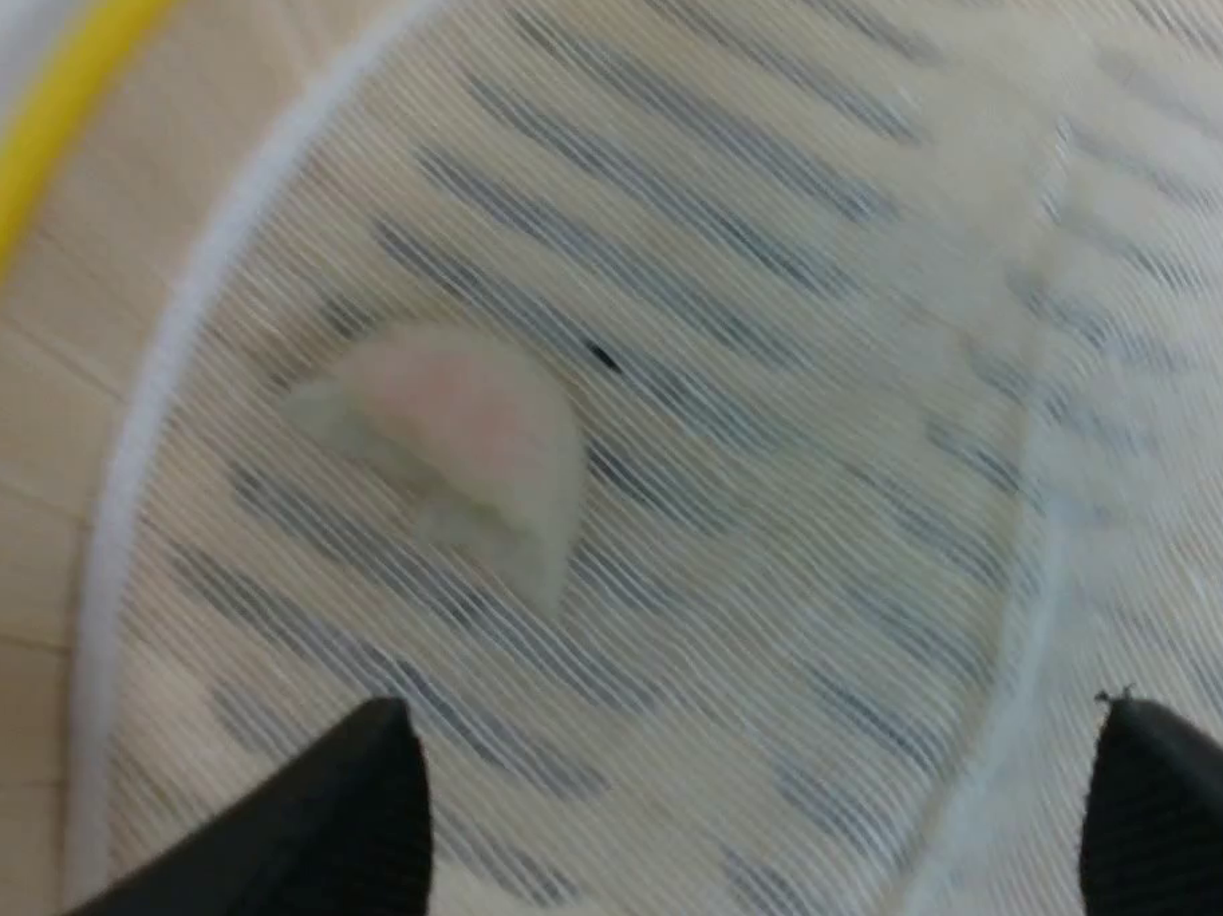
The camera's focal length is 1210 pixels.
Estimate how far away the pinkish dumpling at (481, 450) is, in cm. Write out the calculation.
True size ≈ 4.1 cm
Endpoints: (361, 344), (575, 533)
Size in pixels = √((575 − 361)² + (533 − 344)²) = 286 px
Depth = focal length × true size / size in pixels = 1210 × 4.1 / 286 = 17.3 cm
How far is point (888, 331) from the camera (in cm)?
18.4
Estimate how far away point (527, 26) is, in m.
0.18
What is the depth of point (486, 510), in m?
0.17
